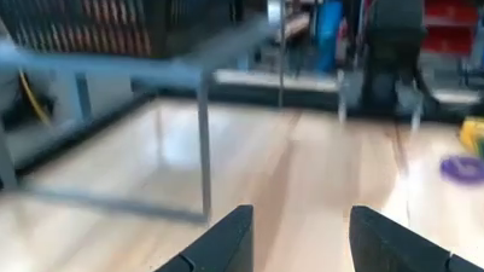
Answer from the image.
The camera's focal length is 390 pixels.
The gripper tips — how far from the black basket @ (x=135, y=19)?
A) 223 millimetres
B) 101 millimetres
A
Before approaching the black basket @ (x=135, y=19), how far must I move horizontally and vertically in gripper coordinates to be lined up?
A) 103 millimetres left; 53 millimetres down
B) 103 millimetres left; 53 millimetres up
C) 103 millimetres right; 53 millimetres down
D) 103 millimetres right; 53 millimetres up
B
